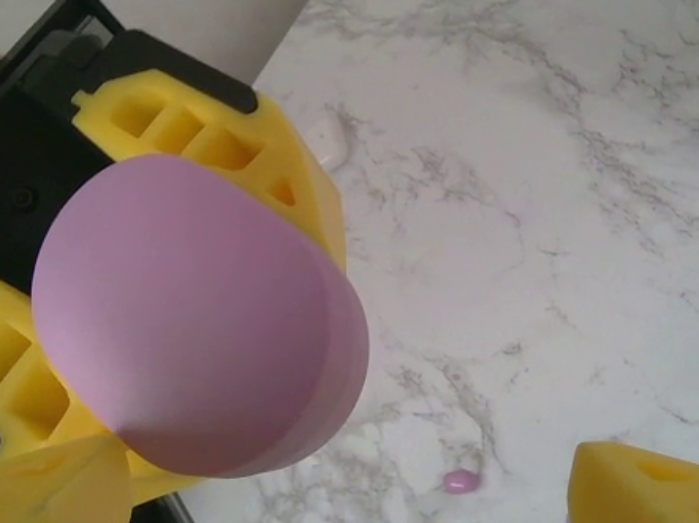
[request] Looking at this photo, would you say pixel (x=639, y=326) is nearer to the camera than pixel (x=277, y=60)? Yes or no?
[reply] yes
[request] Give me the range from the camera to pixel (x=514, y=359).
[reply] 41.8 cm
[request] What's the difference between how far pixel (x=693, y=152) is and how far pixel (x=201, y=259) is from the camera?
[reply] 30.2 cm
